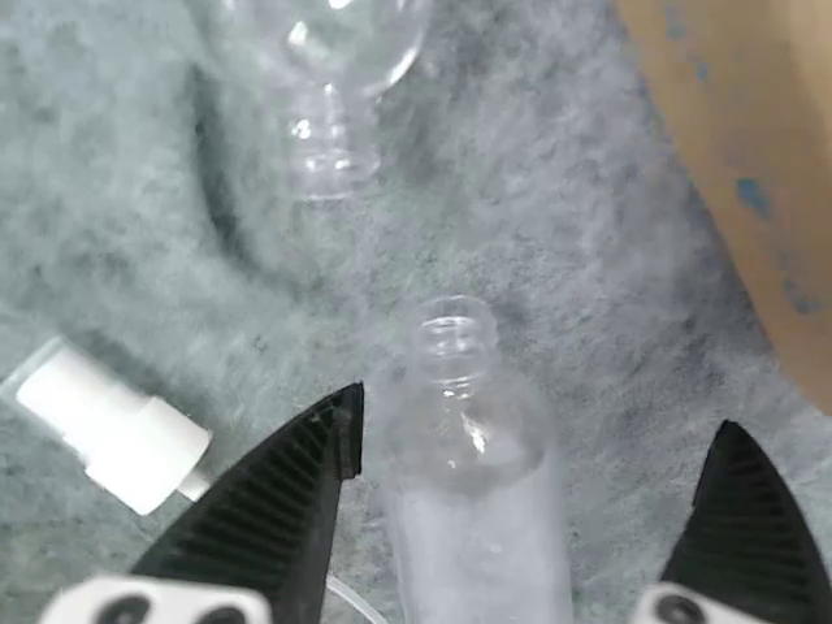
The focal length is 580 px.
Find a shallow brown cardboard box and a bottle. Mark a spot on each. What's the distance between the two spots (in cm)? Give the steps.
Shallow brown cardboard box: at (737, 70), depth ≈ 8.1 cm
Bottle: at (469, 475), depth ≈ 15.8 cm
Offset across the image ≈ 8.3 cm
Depth offset = 15.8 - 8.1 = 7.7 cm
Straight-line distance = sqrt(offset across the image^2 + depth offset^2) = sqrt(8.3^2 + 7.7^2) = 11.3 cm
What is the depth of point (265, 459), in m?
0.105
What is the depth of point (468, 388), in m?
0.151
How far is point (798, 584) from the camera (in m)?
0.077
